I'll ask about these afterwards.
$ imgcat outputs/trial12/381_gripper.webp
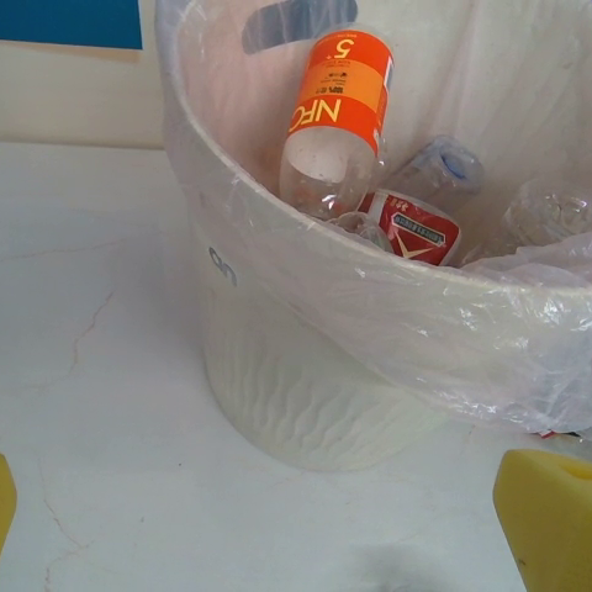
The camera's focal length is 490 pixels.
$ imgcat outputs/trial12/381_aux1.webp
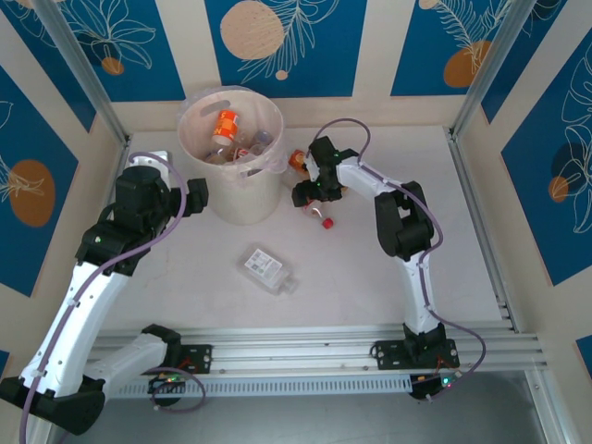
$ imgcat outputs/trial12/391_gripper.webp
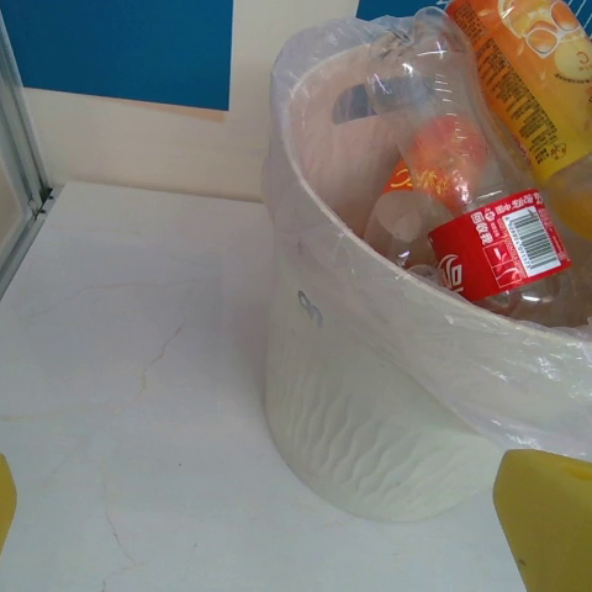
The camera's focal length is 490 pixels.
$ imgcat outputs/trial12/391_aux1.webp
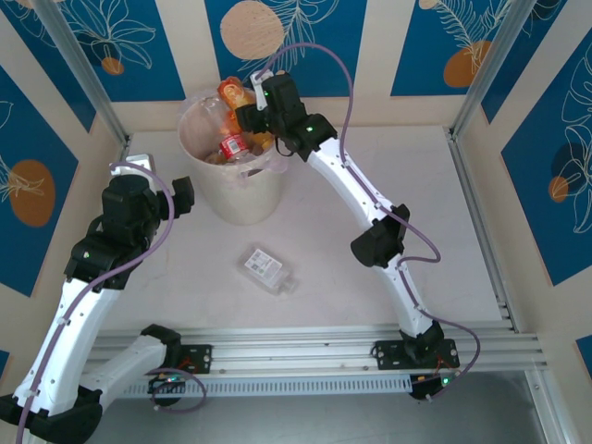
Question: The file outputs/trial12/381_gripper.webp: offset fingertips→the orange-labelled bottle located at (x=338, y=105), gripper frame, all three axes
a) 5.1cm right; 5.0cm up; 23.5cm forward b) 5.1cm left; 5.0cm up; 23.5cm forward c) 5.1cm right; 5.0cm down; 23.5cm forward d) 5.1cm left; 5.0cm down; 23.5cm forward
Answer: a

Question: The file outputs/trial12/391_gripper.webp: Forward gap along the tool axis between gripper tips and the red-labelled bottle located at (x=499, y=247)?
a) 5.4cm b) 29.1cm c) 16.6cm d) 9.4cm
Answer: c

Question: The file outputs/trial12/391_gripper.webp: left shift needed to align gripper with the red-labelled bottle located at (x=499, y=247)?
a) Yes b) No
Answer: b

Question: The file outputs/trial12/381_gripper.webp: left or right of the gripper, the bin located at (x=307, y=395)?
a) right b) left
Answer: a

